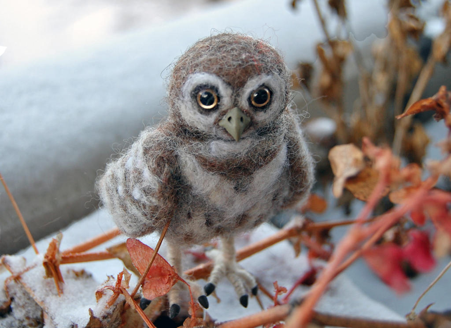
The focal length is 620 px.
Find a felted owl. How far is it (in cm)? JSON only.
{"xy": [214, 157], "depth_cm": 22.0}
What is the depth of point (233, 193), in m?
0.230
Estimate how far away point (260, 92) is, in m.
0.210
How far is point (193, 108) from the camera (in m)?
0.213
